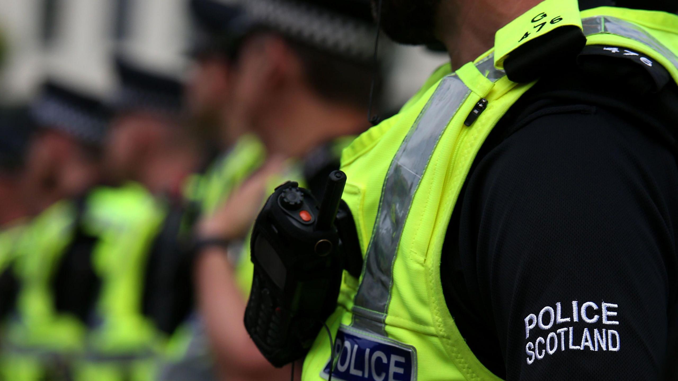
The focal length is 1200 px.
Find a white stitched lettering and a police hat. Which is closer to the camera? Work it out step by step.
White stitched lettering: at (573, 331), depth: about 94.2 cm
Police hat: at (71, 112), depth: about 347.6 cm
Compare the depths: 94.2 < 347.6
Closer to the camera: white stitched lettering
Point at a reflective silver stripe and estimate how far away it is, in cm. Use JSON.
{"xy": [403, 197], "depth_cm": 106.1}
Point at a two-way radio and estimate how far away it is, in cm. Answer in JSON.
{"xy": [298, 267], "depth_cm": 109.0}
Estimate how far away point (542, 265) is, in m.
0.957
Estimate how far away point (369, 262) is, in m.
1.085
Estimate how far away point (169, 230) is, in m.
2.281
